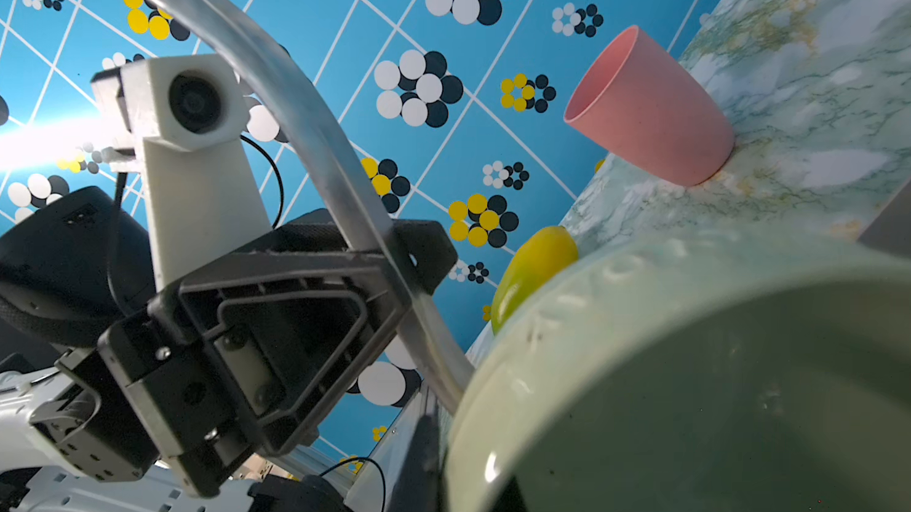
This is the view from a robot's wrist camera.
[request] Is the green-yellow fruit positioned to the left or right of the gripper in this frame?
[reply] Hmm, right.
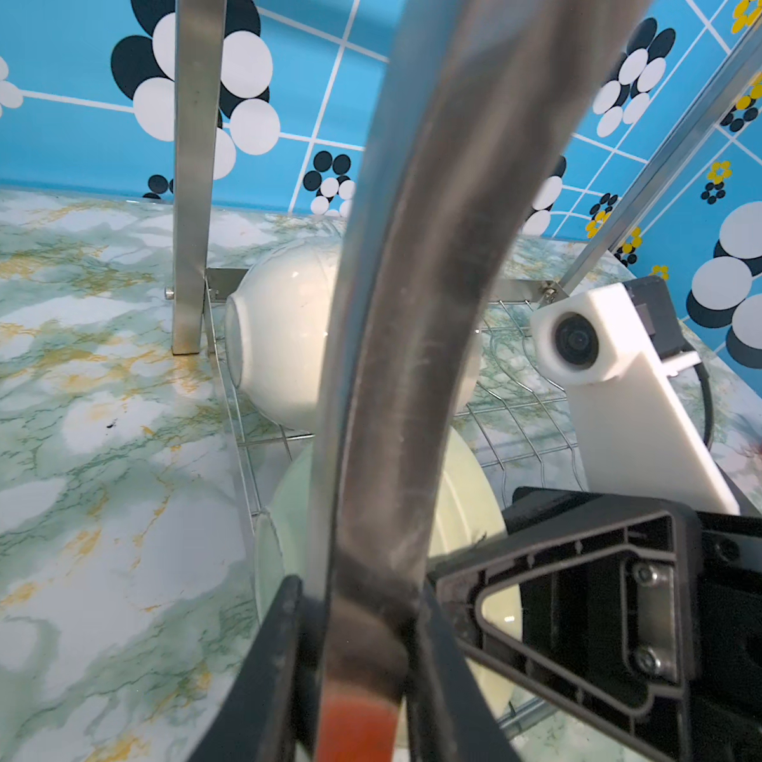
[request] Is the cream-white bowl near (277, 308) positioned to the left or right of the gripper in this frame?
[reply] Hmm, left.
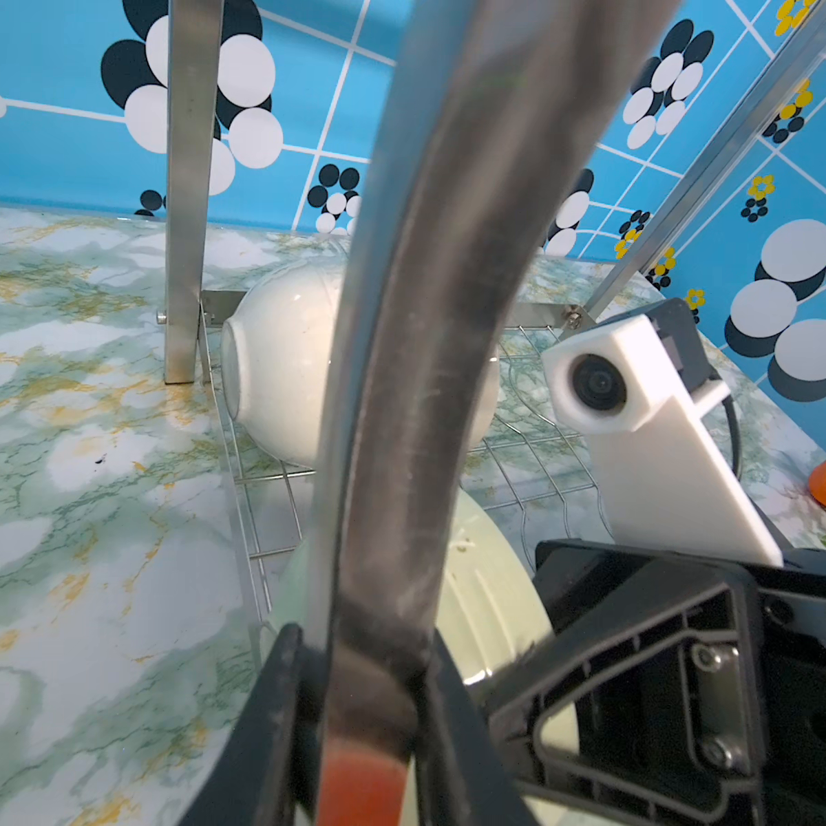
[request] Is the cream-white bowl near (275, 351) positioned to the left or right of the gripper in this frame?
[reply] Hmm, left.
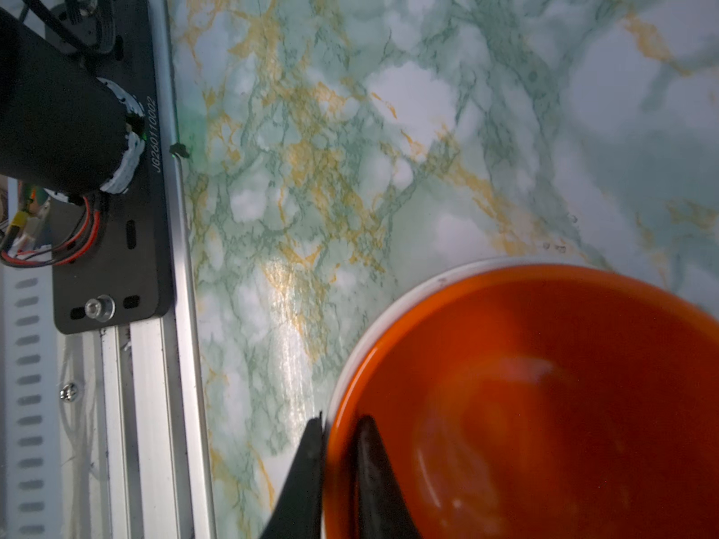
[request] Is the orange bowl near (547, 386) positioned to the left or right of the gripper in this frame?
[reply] Hmm, right.
